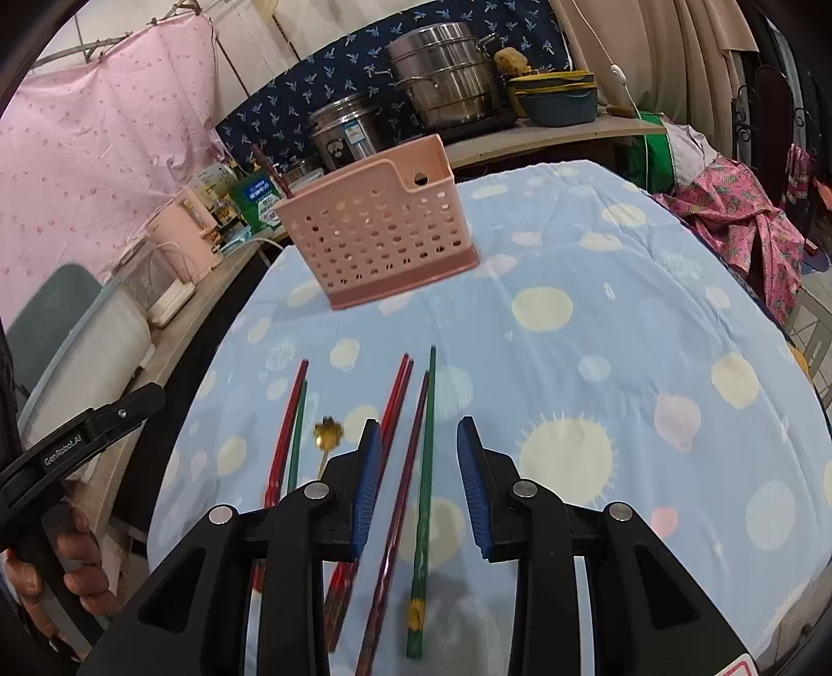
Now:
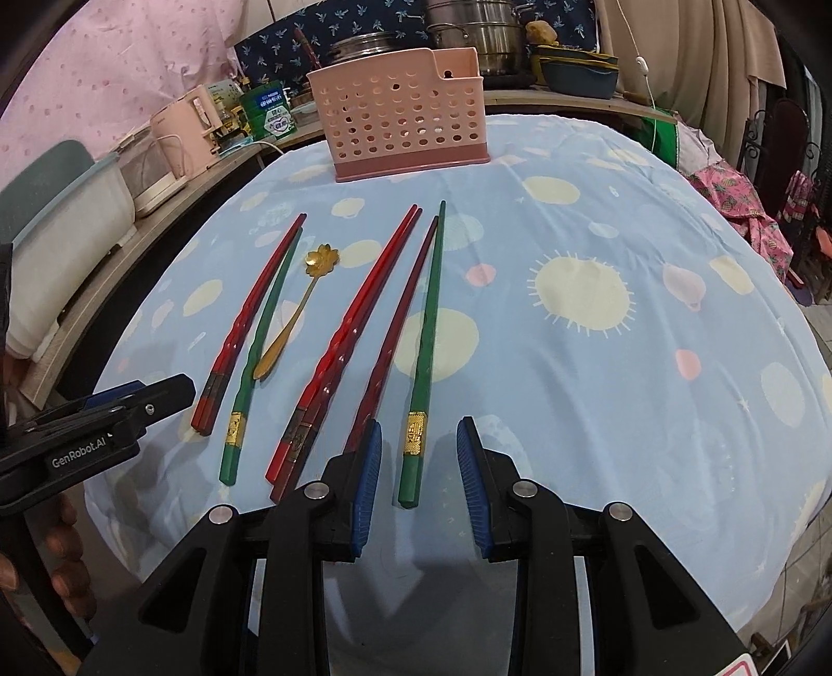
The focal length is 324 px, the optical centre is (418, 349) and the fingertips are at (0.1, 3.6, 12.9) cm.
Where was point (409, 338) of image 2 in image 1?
[408, 529]
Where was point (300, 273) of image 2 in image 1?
[311, 445]
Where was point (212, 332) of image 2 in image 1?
[248, 499]
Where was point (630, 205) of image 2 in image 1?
[627, 307]
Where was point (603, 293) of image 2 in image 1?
[586, 460]
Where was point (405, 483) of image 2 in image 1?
[411, 645]
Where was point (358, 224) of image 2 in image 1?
[356, 380]
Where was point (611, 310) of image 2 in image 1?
[592, 480]
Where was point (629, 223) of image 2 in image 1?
[624, 340]
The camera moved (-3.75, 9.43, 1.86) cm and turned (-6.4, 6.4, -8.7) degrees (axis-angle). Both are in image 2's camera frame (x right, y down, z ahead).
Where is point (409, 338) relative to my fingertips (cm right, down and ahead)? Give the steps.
Match in image 1: (408, 529)
Lens distortion: too large to triangulate
Estimated depth ≈ 17.1 cm
Right of the camera = (x − centre x) × depth / focal length = (409 − 418) × 17.1 / 324 = -0.5 cm
Down from the camera = (y − centre y) × depth / focal length = (338 − 349) × 17.1 / 324 = -0.6 cm
From the fingertips = (right, down, depth) − fingertips = (-0.5, -0.6, 17.1) − (0.1, 3.6, 12.9) = (-0.6, -4.2, 4.2) cm
Would closing now pinch that exact spot? no
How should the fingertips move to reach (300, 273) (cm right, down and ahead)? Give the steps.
Match in image 1: (311, 445)
Lens distortion: too large to triangulate
Estimated depth ≈ 23.2 cm
Right of the camera ≈ -9.1 cm
Down from the camera ≈ -5.9 cm
From the fingertips = (right, down, depth) − fingertips = (-9.1, -5.9, 23.2) − (0.1, 3.6, 12.9) = (-9.2, -9.5, 10.3) cm
Would closing now pinch that exact spot? no
